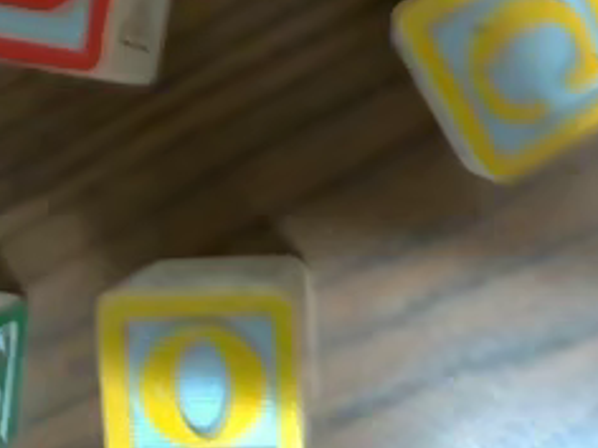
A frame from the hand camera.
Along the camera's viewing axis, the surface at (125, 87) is fifteen centimetres out.
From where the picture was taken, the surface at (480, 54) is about twelve centimetres away.
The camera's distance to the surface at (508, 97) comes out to twelve centimetres.
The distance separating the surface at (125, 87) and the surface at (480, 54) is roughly seven centimetres.
